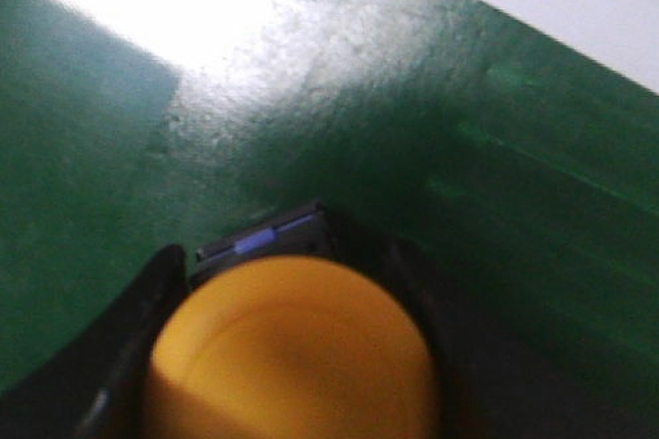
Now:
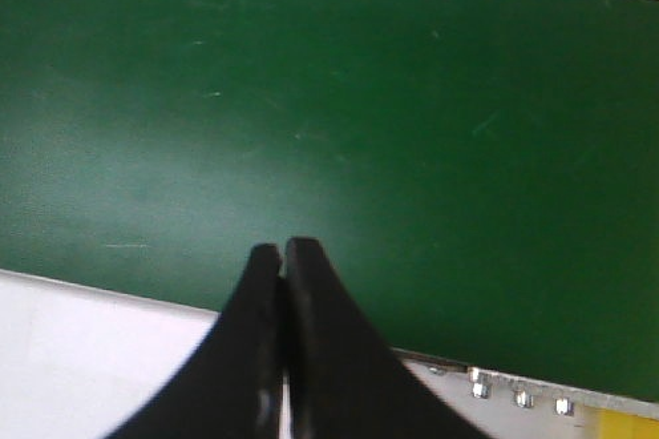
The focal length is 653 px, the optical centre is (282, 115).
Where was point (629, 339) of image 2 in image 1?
out of view
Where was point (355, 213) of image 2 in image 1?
out of view
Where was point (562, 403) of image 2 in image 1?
out of view
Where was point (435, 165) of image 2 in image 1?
out of view
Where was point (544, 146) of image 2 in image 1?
out of view
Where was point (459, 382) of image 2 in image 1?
out of view
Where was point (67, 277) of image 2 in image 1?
out of view
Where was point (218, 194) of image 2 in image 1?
out of view
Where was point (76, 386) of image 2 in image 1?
out of view
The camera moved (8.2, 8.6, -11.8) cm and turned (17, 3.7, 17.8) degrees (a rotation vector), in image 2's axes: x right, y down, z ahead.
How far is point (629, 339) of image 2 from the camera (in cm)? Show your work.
Same point in image 1: out of view, so can't triangulate
Depth: about 22.2 cm
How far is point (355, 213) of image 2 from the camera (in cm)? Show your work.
Same point in image 1: out of view, so can't triangulate
Depth: about 24.0 cm
